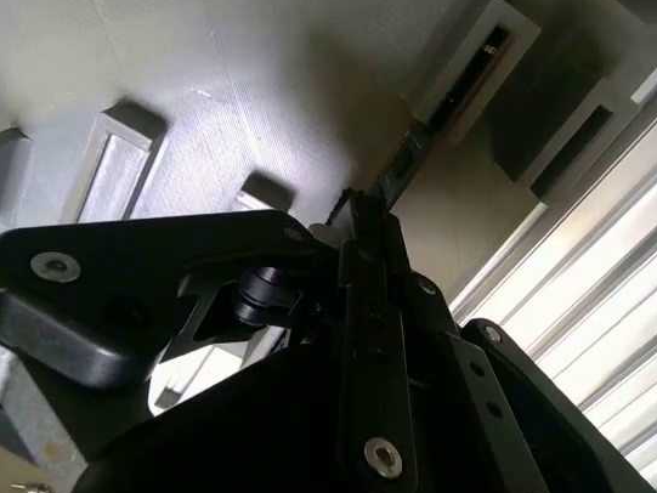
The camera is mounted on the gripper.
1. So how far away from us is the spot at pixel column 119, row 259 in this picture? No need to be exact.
about 8 cm
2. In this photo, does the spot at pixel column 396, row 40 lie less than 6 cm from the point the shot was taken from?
no
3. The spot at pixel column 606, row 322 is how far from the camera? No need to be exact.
about 19 cm
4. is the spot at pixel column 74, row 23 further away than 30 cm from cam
no
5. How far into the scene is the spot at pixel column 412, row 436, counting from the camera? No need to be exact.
about 7 cm
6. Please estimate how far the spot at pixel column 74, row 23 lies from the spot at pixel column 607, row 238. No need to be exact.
about 19 cm
